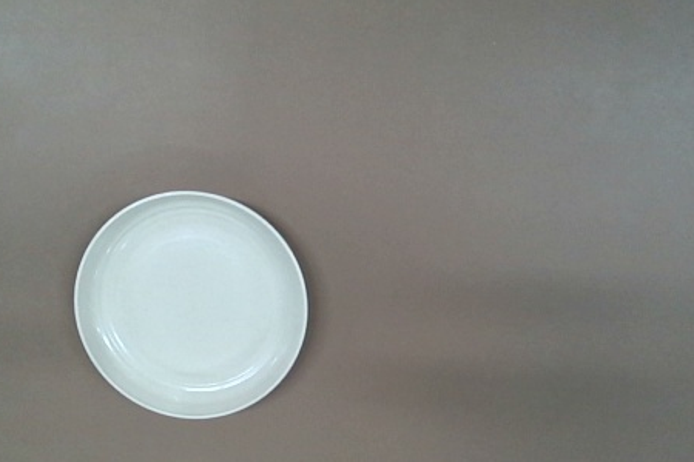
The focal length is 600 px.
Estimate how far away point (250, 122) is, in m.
0.49
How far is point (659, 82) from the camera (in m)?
0.47
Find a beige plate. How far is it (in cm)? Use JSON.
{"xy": [190, 304], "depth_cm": 52.4}
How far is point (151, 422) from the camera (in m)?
0.56
